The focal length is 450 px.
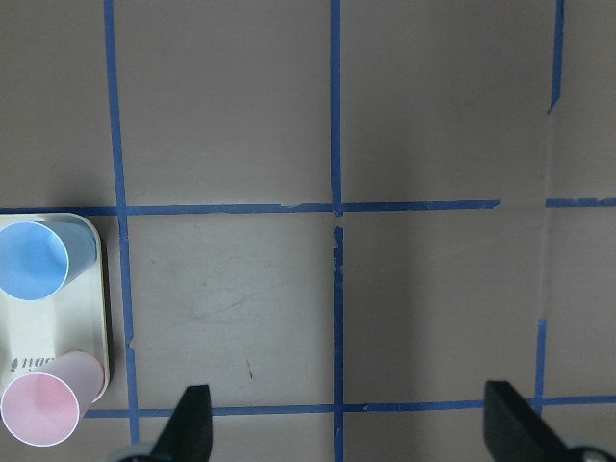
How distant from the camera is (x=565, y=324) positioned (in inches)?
20.59

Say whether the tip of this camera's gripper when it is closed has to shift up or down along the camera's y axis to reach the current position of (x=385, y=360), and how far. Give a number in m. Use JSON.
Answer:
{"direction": "down", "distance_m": 0.092}

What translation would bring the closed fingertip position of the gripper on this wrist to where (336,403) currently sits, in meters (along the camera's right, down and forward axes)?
(0.018, 0.145, 0.367)

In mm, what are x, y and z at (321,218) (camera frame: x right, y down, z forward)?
(13, -17, 500)

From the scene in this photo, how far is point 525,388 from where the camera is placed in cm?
53.2

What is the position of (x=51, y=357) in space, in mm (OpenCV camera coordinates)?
(-296, 143, 509)

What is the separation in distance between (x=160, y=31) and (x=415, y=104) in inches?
11.15

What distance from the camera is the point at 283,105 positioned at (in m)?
0.484

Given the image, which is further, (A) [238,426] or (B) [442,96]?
(A) [238,426]

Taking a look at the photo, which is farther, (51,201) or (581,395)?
(581,395)

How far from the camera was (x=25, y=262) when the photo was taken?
45.4 centimetres

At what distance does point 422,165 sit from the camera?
496 mm

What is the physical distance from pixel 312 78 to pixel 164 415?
421 mm

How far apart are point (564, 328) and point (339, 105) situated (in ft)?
1.210

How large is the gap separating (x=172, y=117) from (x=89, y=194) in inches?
4.92

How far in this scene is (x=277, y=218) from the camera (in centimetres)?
49.9

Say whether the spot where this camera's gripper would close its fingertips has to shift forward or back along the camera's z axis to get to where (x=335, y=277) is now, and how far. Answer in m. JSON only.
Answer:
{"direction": "forward", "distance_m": 0.349}

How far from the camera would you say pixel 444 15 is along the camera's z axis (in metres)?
0.477

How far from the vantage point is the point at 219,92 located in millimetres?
481

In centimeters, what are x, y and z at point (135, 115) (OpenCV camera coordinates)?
(-18.9, -12.6, 48.1)

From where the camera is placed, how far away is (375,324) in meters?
0.517

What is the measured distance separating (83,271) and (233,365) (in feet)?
0.635

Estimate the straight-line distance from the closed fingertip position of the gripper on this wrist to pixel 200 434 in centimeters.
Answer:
5.3

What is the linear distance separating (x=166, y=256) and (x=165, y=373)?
0.454ft
